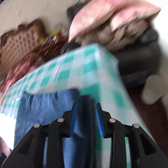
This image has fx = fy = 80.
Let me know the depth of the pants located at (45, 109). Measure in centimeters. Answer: 18.3
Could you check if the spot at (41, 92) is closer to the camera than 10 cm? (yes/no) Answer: no
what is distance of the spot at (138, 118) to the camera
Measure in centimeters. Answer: 19.7
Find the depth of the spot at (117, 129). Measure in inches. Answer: 2.4
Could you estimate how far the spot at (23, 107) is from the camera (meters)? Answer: 0.237
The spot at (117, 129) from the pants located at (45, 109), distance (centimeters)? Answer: 18.3
